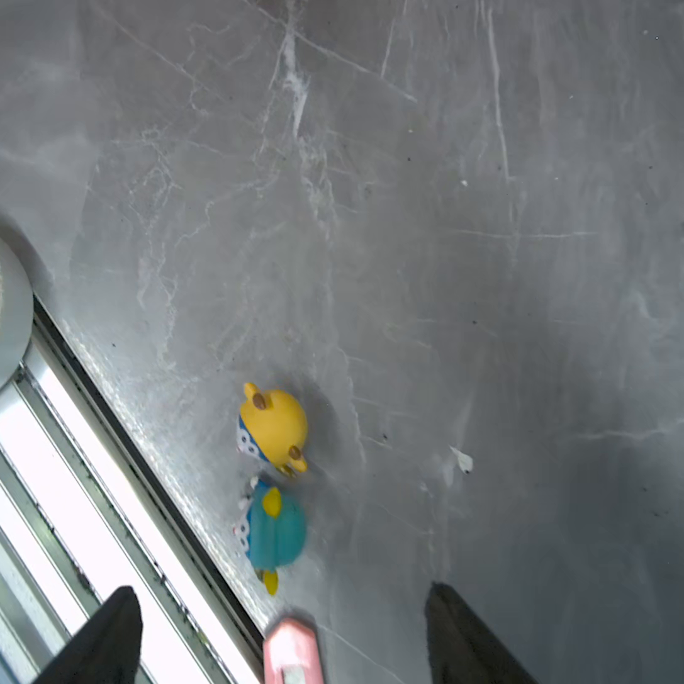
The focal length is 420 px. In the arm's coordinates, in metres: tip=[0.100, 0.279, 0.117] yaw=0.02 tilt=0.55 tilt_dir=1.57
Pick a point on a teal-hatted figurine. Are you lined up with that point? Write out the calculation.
Teal-hatted figurine: pixel (269, 533)
Spot straight below the gripper: (284, 530)
Offset right in the picture ≈ -0.006 m
Offset up in the picture ≈ -0.001 m
Picture right, in the arm's axes = (cos(yaw), sin(yaw)) = (cos(0.02), sin(0.02)) = (1.000, 0.020)
Picture up, in the arm's axes = (-sin(yaw), cos(yaw)) = (-0.020, 1.000)
Move = offset right × picture right + offset up × picture up = -0.006 × (1.000, 0.020) + (-0.001) × (-0.020, 1.000) = (-0.006, -0.001) m
New position = tip + move = (0.100, 0.279) + (-0.006, -0.001) = (0.094, 0.278) m
Distance to move = √((-0.006)² + (-0.001)²) = 0.006 m
Lined up (within 0.02 m)? 0.006 < 0.02, so yes
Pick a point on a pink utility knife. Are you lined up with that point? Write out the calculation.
Pink utility knife: pixel (290, 649)
Spot straight below the gripper: (284, 530)
Offset right in the picture ≈ 0.003 m
Offset up in the picture ≈ -0.057 m
Picture right, in the arm's axes = (cos(yaw), sin(yaw)) = (cos(0.02), sin(0.02)) = (1.000, 0.020)
Picture up, in the arm's axes = (-sin(yaw), cos(yaw)) = (-0.020, 1.000)
Move = offset right × picture right + offset up × picture up = 0.003 × (1.000, 0.020) + (-0.057) × (-0.020, 1.000) = (0.004, -0.057) m
New position = tip + move = (0.100, 0.279) + (0.004, -0.057) = (0.104, 0.222) m
Distance to move = √(0.004² + (-0.057)²) = 0.057 m
Lined up (within 0.02 m)? 0.057 ≥ 0.02, so no
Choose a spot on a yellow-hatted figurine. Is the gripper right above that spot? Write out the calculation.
Yellow-hatted figurine: pixel (273, 426)
Spot straight below the gripper: (284, 530)
Offset right in the picture ≈ -0.004 m
Offset up in the picture ≈ 0.036 m
Picture right, in the arm's axes = (cos(yaw), sin(yaw)) = (cos(0.02), sin(0.02)) = (1.000, 0.020)
Picture up, in the arm's axes = (-sin(yaw), cos(yaw)) = (-0.020, 1.000)
Move = offset right × picture right + offset up × picture up = -0.004 × (1.000, 0.020) + 0.036 × (-0.020, 1.000) = (-0.005, 0.036) m
New position = tip + move = (0.100, 0.279) + (-0.005, 0.036) = (0.095, 0.315) m
Distance to move = √((-0.005)² + 0.036²) = 0.036 m
Lined up (within 0.02 m)? 0.036 ≥ 0.02, so no
